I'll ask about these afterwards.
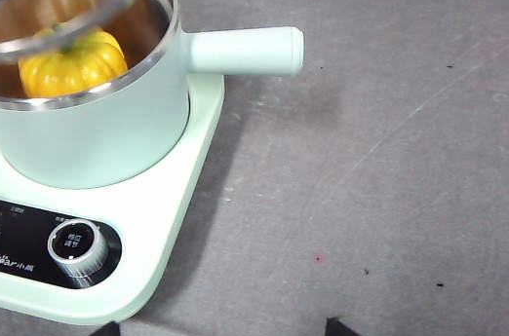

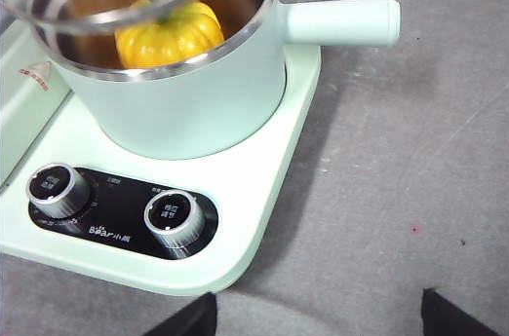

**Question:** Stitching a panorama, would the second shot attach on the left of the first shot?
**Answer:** Yes

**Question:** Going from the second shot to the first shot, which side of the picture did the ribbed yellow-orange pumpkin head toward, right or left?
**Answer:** Left

